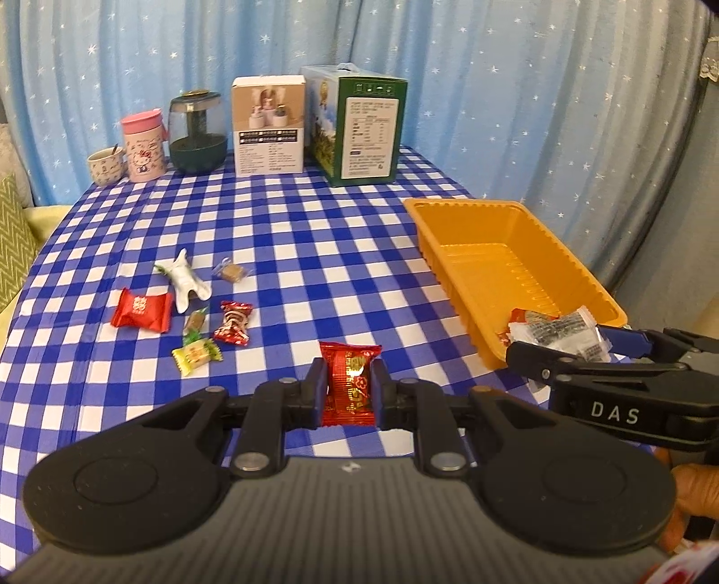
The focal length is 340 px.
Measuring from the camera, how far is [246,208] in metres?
0.506

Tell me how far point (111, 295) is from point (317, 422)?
0.380m

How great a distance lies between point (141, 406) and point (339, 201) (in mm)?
423

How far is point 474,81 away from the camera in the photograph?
2.445 feet

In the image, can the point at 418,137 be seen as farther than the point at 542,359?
Yes

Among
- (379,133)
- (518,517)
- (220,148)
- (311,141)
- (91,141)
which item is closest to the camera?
(518,517)

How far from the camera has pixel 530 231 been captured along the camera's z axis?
1.476 ft

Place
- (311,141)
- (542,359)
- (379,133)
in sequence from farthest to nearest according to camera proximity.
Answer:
(311,141), (379,133), (542,359)

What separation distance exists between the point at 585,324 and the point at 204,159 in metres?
0.660

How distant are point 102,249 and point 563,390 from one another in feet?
1.799

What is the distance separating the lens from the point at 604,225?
928 mm

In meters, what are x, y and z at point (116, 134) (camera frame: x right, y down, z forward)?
(-0.732, -0.471, 0.784)

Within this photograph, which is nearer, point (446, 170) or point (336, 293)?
point (336, 293)

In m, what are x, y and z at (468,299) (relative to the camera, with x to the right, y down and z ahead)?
(0.112, 0.015, 0.304)

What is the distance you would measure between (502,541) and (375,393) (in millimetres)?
78

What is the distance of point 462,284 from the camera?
319 millimetres

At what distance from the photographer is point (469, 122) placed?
2.728 feet

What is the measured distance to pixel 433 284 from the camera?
0.415 metres

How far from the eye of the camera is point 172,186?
0.560 meters

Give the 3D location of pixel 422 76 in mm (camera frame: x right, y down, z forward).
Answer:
(195, -557, 759)

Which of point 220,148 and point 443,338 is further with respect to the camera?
point 220,148

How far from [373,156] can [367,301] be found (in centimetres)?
31.0

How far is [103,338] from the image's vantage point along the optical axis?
0.294 m
